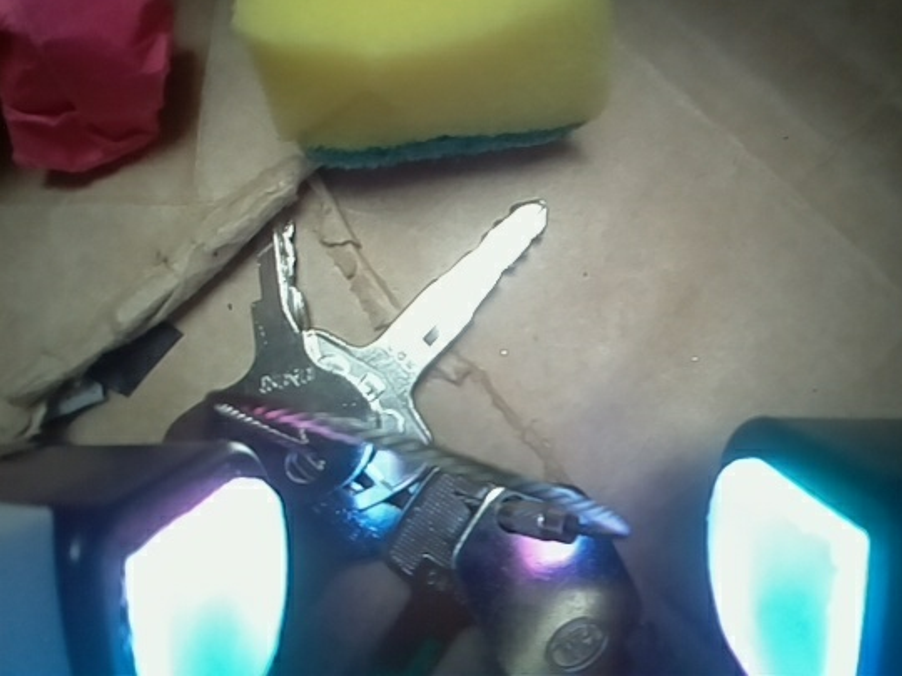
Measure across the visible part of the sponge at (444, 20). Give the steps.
True span: about 4.6 cm
Opposite edges: (234, 20), (610, 20)
Span in the image = 610 - 234 = 376 px
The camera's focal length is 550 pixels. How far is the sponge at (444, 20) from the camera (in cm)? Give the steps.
Depth = focal length * true span / span in the image = 550 * 4.6 / 376 = 6.7 cm
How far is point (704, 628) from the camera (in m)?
0.082
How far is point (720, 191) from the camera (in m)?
0.092
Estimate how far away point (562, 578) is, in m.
0.081
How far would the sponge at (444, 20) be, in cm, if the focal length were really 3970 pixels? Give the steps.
Depth = focal length * true span / span in the image = 3970 * 4.6 / 376 = 48.6 cm
